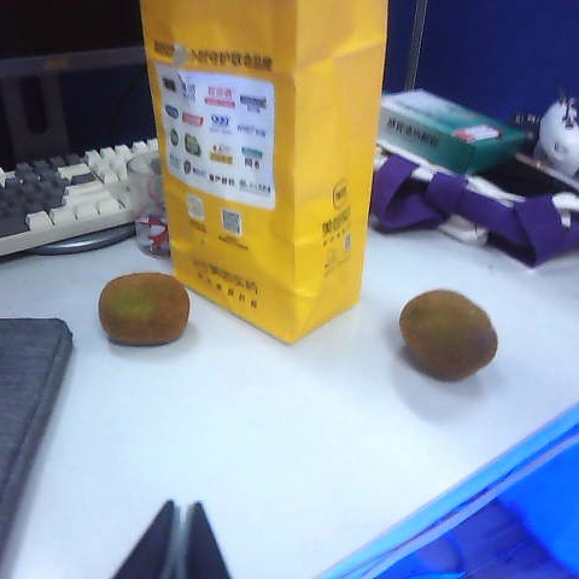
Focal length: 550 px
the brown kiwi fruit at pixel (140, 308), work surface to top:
5.0 centimetres
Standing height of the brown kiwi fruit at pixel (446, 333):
5.2 centimetres
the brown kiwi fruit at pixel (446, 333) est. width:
5.9 centimetres
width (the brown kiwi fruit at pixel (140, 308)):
6.9 centimetres
